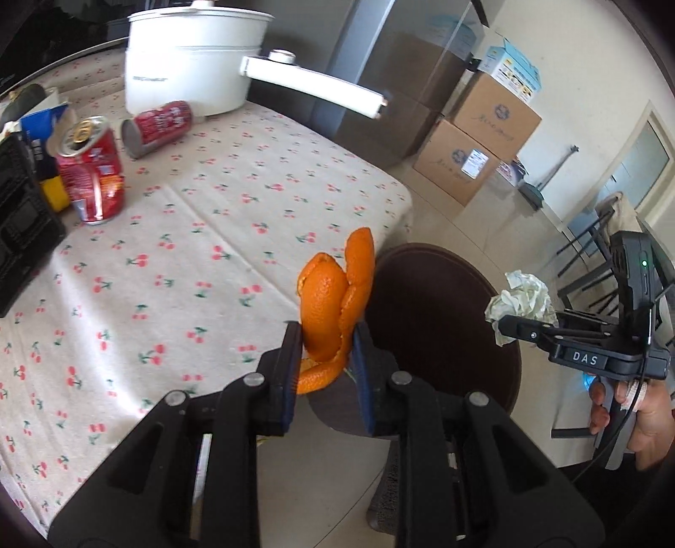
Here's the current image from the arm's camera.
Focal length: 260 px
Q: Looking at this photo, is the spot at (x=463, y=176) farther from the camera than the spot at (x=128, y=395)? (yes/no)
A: yes
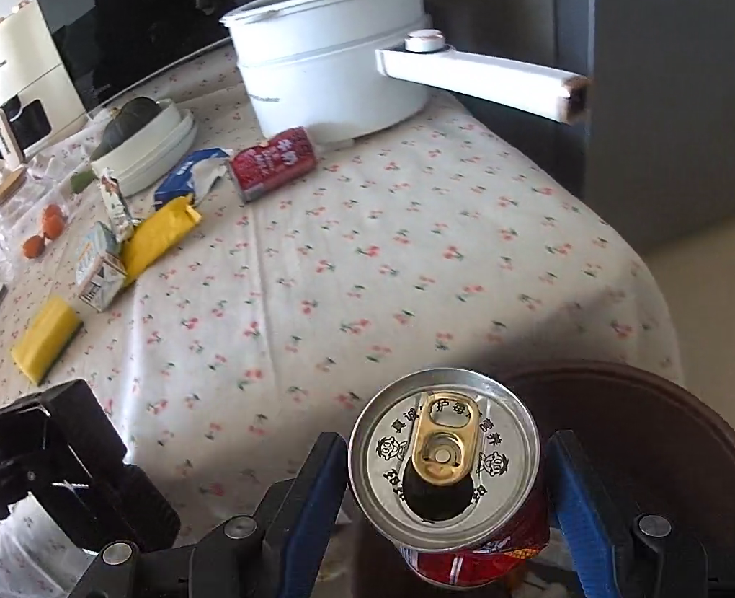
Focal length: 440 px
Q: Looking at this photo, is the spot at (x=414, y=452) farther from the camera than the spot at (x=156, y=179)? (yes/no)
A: no
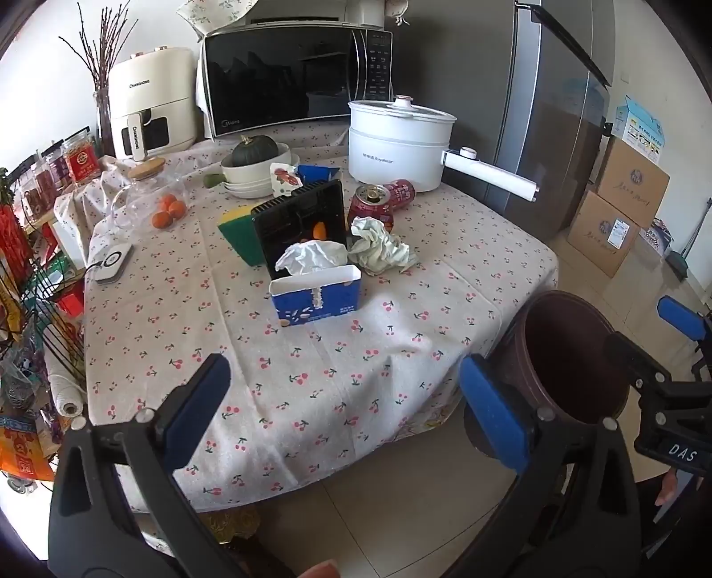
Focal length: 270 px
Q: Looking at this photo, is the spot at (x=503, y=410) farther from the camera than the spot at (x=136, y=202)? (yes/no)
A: no
